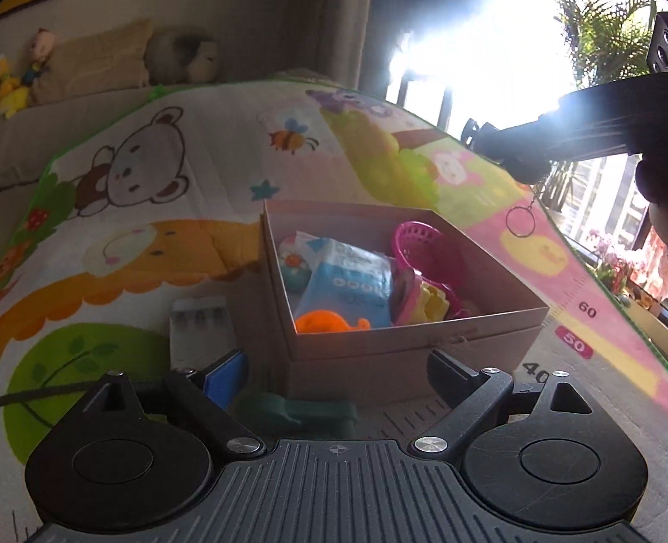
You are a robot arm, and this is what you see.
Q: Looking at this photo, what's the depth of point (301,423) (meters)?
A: Roughly 0.160 meters
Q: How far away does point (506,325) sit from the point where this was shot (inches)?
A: Roughly 7.4 inches
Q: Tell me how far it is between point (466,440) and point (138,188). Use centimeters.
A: Roughly 58.5 centimeters
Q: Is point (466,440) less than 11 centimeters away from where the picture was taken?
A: Yes
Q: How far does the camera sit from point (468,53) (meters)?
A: Roughly 1.883 meters
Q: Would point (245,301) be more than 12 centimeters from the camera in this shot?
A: Yes
